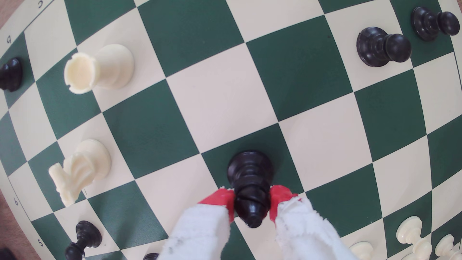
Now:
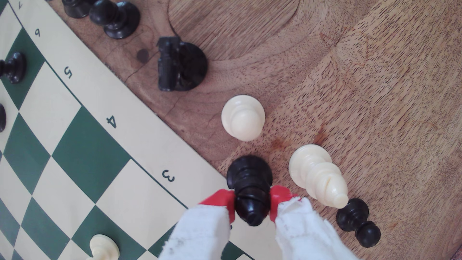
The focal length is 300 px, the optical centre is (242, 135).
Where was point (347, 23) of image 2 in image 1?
out of view
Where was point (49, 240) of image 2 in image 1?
[349, 216]
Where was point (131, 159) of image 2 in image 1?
out of view
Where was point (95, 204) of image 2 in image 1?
[432, 189]
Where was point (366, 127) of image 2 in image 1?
out of view
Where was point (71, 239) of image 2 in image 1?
[382, 218]
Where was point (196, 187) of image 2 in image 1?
out of view
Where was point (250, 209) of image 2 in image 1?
moved
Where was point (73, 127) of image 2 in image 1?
[454, 124]
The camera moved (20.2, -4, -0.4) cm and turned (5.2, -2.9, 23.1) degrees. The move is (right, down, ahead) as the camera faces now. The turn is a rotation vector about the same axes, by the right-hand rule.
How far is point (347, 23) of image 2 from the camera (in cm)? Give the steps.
Same point in image 1: out of view, so can't triangulate
Depth ~ 12.4 cm
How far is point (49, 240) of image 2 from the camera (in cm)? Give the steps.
Same point in image 1: (349, 216)
Lens distortion: too large to triangulate
Depth ~ 13.9 cm
